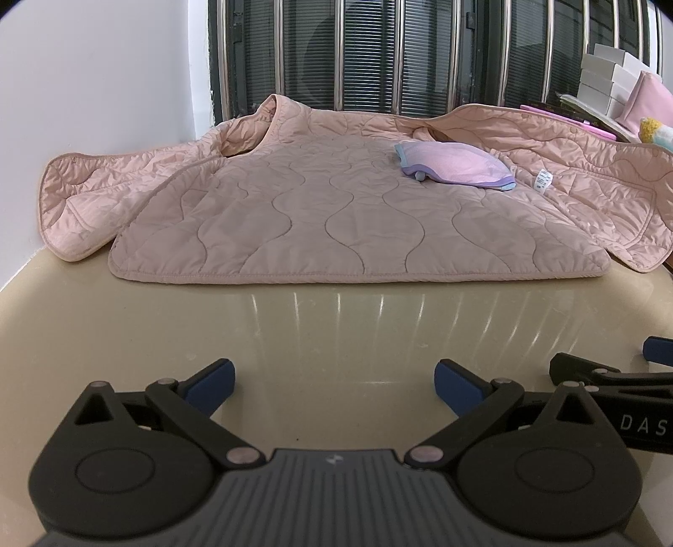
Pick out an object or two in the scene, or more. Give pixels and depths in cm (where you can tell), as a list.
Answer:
- pink quilted jacket (349, 219): 28.2 cm
- barred window (379, 55)
- white care label (543, 179): 36.4 cm

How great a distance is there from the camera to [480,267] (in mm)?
225

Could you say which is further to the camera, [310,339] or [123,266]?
[123,266]

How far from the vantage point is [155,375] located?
0.15m

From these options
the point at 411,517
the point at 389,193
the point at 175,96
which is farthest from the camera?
the point at 175,96

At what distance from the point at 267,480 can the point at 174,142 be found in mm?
808

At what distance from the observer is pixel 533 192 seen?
36.0 cm

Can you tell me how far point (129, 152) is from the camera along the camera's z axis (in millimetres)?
478

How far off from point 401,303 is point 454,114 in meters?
0.49

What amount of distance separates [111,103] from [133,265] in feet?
1.36

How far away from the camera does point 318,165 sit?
0.42 meters

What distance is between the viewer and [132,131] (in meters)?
0.47

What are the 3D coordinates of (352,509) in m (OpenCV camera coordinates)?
(0.003, 0.037, 0.043)

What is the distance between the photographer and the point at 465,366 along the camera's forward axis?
0.16 m

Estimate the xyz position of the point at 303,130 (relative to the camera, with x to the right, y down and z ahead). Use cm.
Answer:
(-6.6, -31.7, 58.4)

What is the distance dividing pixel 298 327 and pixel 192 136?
791mm

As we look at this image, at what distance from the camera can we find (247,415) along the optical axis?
0.454ft

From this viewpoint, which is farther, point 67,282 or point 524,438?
point 67,282
